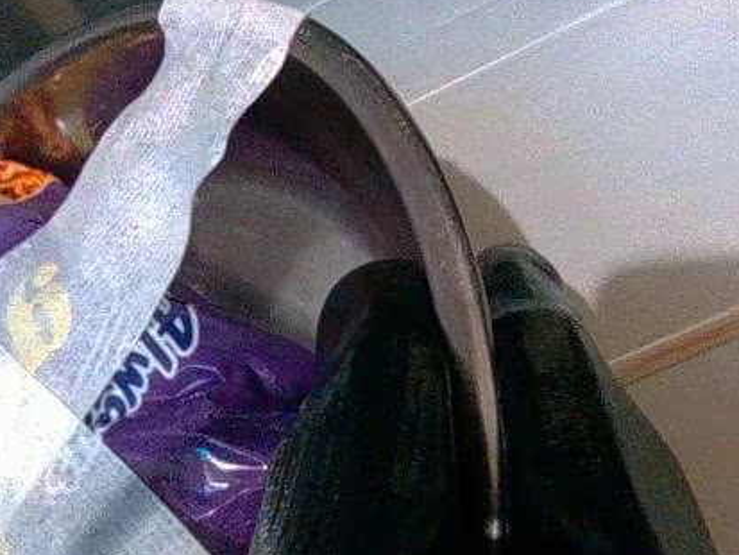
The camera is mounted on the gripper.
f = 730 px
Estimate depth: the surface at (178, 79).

11.7 cm

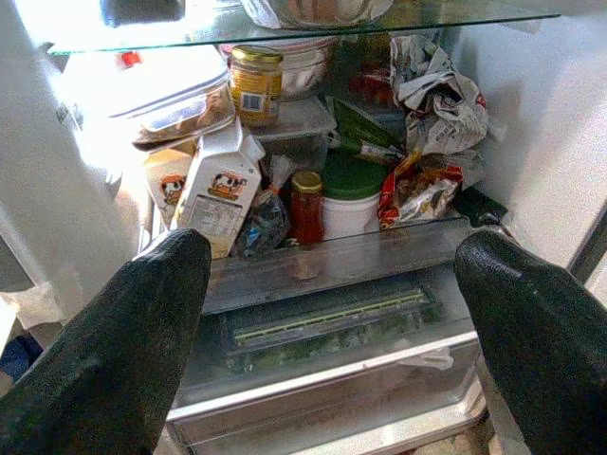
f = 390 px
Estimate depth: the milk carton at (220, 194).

42.3 cm

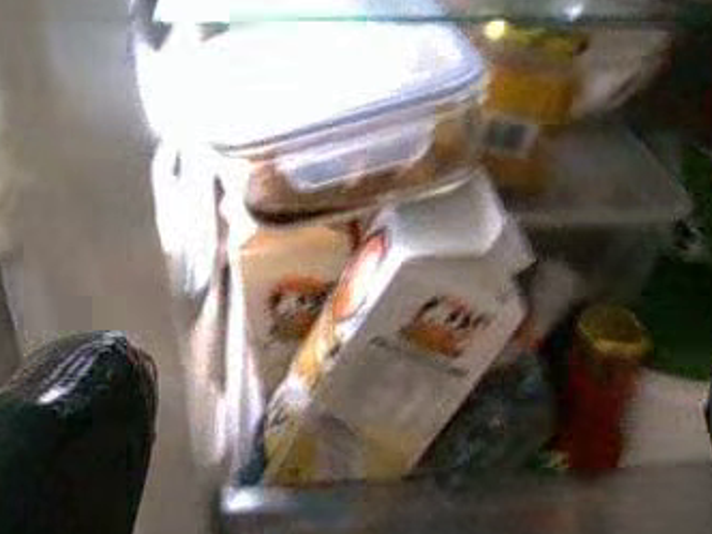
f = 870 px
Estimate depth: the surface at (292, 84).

39.1 cm

